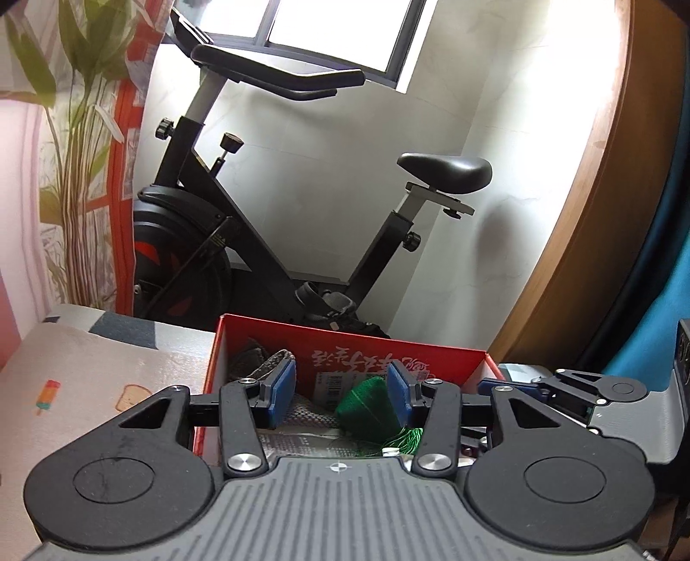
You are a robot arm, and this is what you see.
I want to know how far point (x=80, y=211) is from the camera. Somewhere near 15.0 inches.
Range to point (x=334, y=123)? Looks like 36.3 inches.
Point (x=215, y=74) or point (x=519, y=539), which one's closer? Point (x=519, y=539), I think.
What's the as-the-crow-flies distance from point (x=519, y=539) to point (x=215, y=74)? Close to 31.8 inches.
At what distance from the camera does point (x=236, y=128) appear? 34.9 inches.
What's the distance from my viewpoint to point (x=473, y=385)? The camera is 14.2 inches from point (x=473, y=385).
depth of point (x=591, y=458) Estimated at 1.9 inches.
